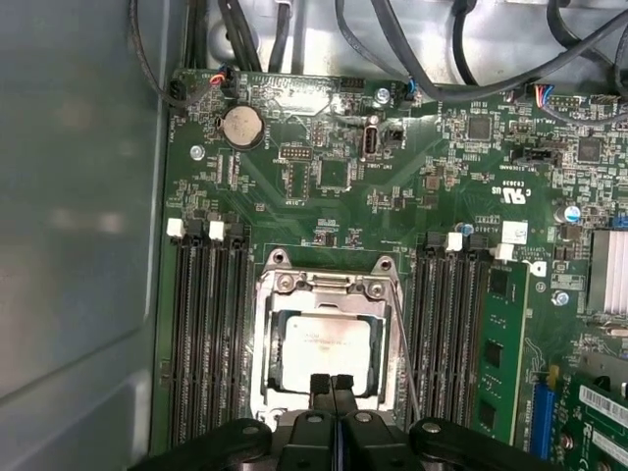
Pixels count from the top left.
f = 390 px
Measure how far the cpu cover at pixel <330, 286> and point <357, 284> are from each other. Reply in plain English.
About 1.4 centimetres, straight-line.

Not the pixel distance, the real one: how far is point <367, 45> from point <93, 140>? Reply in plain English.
The distance is about 15.0 centimetres.

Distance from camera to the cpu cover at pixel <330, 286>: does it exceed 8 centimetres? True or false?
True.

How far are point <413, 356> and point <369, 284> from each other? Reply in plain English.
Around 4.5 centimetres, point to point.

